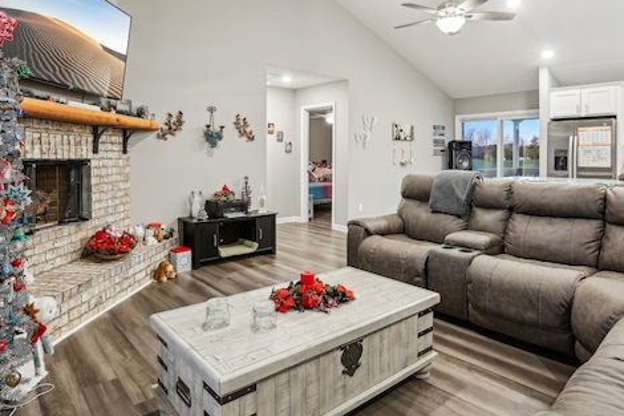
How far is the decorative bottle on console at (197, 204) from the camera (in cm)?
464.1
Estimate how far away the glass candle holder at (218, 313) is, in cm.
180.1
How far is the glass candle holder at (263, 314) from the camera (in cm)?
177.7
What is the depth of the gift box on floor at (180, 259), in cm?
422.7
